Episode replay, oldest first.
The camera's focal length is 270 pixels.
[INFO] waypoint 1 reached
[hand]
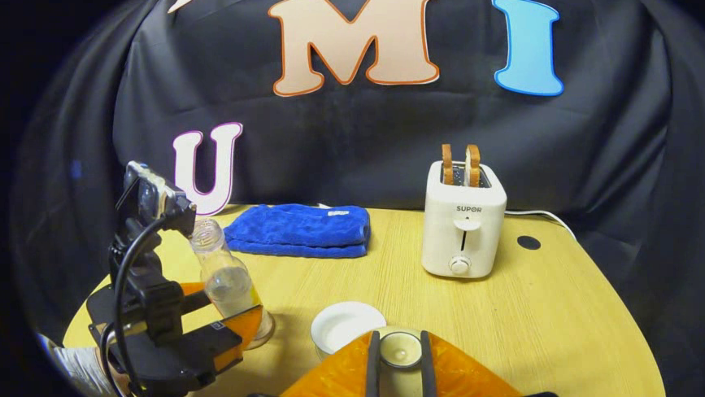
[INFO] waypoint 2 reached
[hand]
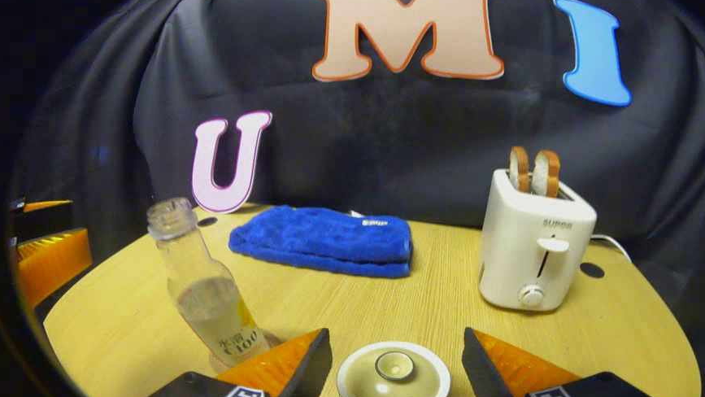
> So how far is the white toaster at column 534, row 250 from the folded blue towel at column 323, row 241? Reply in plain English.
Best guess: 0.338 m.
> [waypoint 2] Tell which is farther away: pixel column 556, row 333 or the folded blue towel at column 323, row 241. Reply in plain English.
The more distant is the folded blue towel at column 323, row 241.
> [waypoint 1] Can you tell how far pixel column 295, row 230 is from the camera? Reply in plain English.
Maybe 0.580 m.
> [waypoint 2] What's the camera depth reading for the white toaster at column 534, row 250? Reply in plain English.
It's 0.237 m away.
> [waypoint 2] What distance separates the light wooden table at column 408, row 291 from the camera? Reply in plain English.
0.351 m from the camera.
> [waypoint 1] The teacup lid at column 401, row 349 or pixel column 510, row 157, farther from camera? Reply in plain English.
Pixel column 510, row 157 is further away.
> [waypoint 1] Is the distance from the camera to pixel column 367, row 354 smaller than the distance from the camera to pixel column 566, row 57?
Yes
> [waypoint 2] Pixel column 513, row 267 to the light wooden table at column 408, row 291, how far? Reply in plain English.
Roughly 0.158 m.
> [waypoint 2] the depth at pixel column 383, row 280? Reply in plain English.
It's about 0.385 m away.
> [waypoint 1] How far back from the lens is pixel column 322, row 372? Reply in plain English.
0.092 m from the camera.
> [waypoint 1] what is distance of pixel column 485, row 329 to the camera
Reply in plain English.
Depth: 0.292 m.
